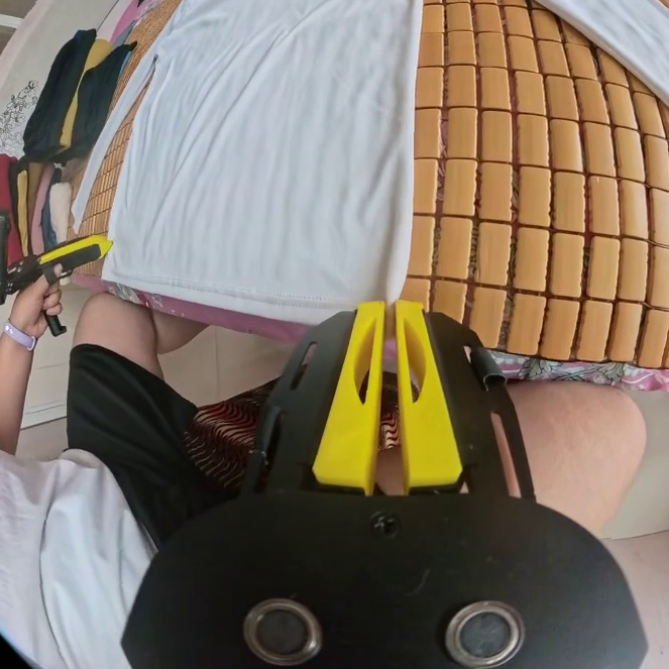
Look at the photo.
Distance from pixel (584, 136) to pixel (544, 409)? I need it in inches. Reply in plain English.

The distance from pixel (544, 409) to pixel (584, 136) is 7.7 in.

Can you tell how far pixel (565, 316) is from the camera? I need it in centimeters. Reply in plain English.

The depth of pixel (565, 316) is 14.0 cm.

